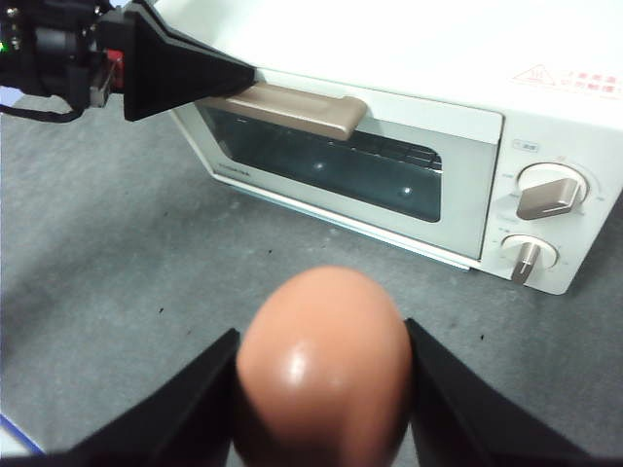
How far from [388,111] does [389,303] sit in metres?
0.19

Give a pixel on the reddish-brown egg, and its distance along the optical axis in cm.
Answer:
(322,360), 8.6 cm

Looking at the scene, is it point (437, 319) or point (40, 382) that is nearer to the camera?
point (437, 319)

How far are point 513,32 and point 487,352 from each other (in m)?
0.24

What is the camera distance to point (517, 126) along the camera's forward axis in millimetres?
230

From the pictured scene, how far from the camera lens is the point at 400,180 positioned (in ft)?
1.45

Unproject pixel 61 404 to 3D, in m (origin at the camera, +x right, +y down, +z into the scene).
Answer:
(-0.237, 0.159, 0.405)

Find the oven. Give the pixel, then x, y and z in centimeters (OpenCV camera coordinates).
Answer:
[468, 125], at (8.3, -5.9, 24.4)

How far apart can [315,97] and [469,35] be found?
9.6 cm

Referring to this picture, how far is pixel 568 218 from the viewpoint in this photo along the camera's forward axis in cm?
26.4

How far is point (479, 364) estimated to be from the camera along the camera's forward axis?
1.149 feet

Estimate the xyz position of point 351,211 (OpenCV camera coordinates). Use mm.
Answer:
(30, -19, 402)

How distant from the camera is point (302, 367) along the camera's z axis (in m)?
0.09

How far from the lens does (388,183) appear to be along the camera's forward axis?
44.4 cm

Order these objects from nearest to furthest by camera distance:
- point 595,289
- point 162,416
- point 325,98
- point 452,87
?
point 162,416, point 452,87, point 325,98, point 595,289

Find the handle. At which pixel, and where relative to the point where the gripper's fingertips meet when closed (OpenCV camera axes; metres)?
[302,110], offset (-0.011, -0.105, 0.147)

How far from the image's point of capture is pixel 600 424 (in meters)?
0.31

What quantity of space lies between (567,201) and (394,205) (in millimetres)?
149

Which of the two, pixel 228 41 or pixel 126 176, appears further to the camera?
pixel 126 176

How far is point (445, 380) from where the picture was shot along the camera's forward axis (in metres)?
0.09
